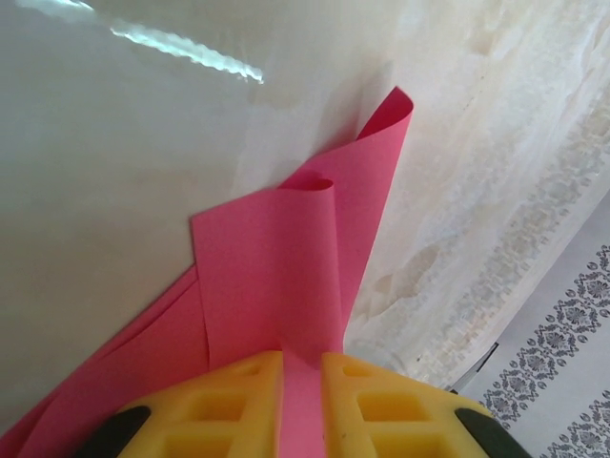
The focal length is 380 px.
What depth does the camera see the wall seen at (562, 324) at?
68 centimetres.
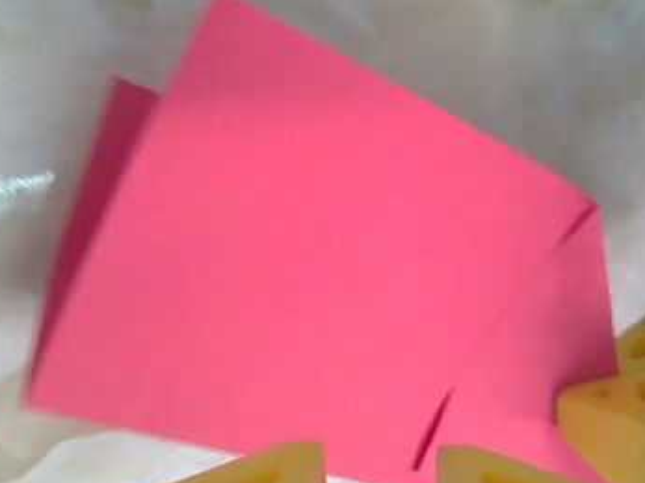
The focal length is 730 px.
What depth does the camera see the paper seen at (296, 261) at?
15 centimetres.
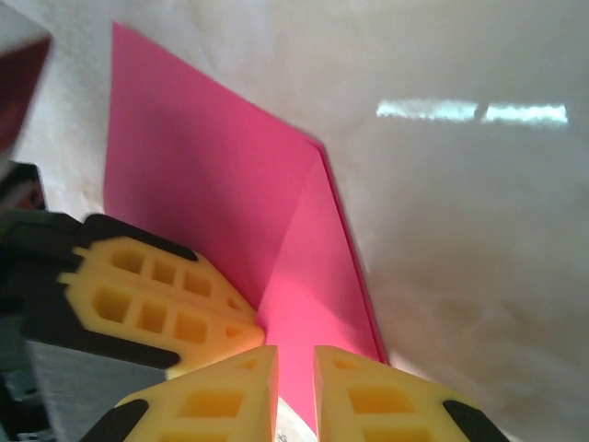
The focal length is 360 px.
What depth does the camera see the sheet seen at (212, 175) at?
12 centimetres.
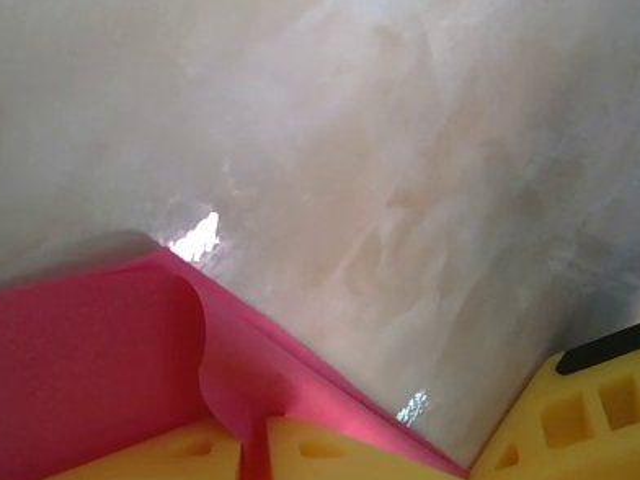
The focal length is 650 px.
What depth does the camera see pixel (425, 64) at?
10 centimetres.
